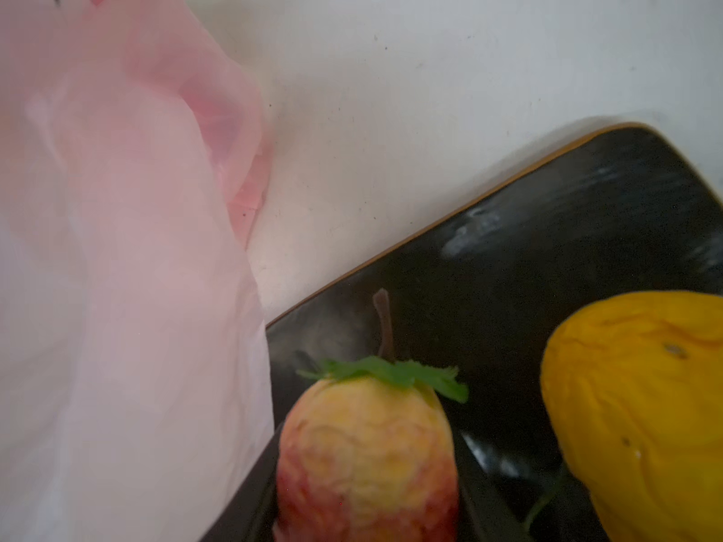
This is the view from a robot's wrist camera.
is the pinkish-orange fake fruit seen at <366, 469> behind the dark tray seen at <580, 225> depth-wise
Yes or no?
no
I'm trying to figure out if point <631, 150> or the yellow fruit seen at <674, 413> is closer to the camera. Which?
the yellow fruit seen at <674, 413>
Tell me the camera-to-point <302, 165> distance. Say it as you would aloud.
eighteen centimetres
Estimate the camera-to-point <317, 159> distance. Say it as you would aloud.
seventeen centimetres
